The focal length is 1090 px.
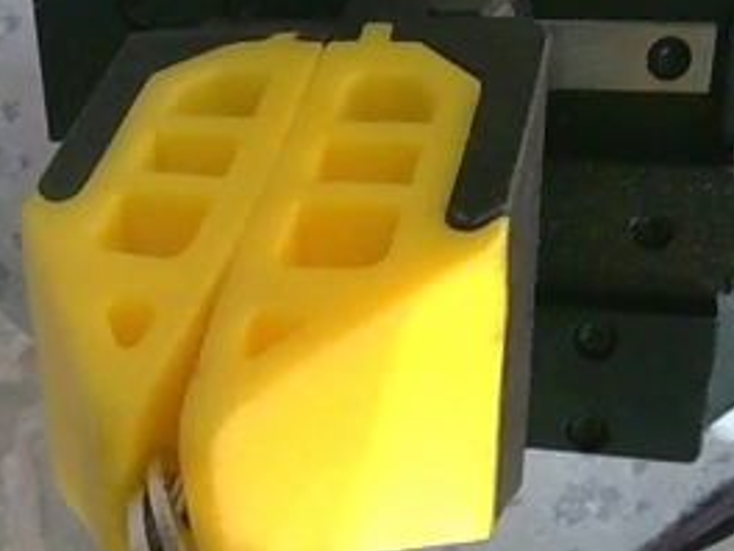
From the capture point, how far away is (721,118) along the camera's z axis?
0.461 feet

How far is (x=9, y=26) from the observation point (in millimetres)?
650

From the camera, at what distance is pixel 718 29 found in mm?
139

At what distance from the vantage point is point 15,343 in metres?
0.67

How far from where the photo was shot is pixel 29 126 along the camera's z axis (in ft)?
2.21

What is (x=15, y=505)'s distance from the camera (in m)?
0.58

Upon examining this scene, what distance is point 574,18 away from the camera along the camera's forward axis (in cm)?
13.7

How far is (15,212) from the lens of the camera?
2.284 feet

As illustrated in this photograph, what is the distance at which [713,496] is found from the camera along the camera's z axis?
0.76m
